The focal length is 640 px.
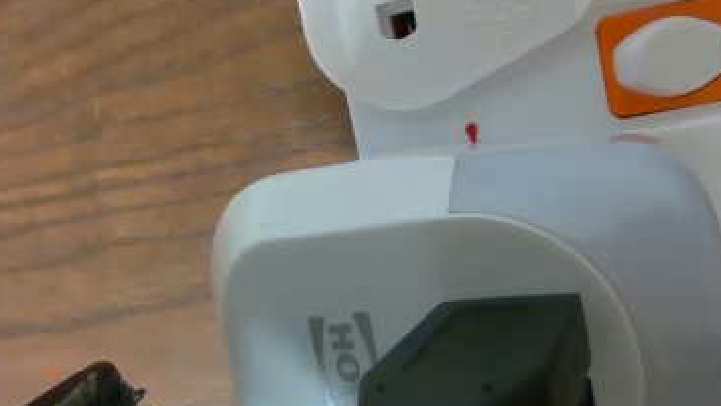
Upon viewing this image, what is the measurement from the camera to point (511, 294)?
0.228ft

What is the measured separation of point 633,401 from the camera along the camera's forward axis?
6.7 cm

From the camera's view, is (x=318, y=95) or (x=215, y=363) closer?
(x=318, y=95)

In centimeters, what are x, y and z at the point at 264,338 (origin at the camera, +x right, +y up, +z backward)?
(-1.2, -1.8, -8.7)

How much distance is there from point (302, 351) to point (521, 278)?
0.031 m

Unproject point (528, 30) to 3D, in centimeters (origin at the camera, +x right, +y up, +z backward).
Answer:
(2.5, 2.6, -9.2)

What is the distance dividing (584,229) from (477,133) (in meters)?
0.037

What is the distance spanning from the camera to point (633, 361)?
6.7 cm

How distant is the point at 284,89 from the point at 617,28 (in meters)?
0.077

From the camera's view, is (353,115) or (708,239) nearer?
(708,239)

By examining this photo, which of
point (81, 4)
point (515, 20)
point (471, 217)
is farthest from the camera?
point (81, 4)

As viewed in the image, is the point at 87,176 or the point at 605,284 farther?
the point at 87,176

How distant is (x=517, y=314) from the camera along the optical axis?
0.208 ft

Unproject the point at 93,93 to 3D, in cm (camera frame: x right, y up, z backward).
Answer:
(-6.7, 2.8, -16.5)

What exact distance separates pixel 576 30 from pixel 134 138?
0.372ft

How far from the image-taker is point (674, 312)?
0.217 feet

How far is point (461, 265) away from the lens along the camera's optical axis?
0.071 m

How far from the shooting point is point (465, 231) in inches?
2.78

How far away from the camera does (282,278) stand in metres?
0.083

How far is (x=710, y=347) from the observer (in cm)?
6.6

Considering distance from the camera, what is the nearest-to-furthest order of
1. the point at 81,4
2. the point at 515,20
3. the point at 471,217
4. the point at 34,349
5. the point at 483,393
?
the point at 483,393 → the point at 471,217 → the point at 515,20 → the point at 81,4 → the point at 34,349

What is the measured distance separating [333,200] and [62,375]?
14.3 cm

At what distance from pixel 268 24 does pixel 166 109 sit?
0.035m
